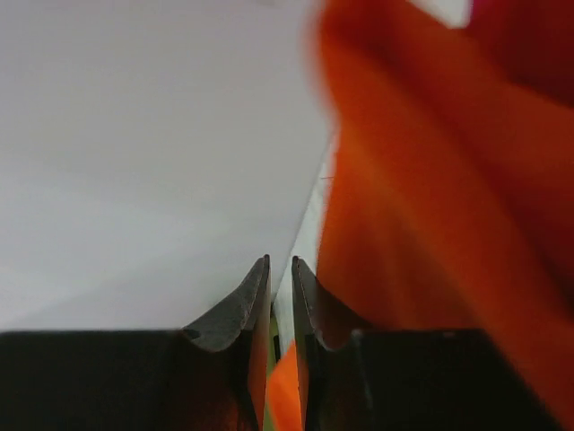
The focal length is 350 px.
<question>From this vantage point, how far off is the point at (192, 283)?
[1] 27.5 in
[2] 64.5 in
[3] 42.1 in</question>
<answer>1</answer>
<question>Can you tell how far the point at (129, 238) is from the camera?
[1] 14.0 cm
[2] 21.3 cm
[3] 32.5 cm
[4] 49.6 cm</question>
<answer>4</answer>
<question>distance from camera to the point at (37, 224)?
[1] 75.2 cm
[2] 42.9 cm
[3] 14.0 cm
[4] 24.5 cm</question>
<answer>2</answer>
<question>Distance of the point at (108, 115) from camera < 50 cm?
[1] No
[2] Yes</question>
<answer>2</answer>
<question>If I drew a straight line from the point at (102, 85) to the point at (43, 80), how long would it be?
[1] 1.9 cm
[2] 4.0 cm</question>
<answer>2</answer>
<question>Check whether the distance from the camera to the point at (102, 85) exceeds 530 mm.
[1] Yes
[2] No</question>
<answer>2</answer>
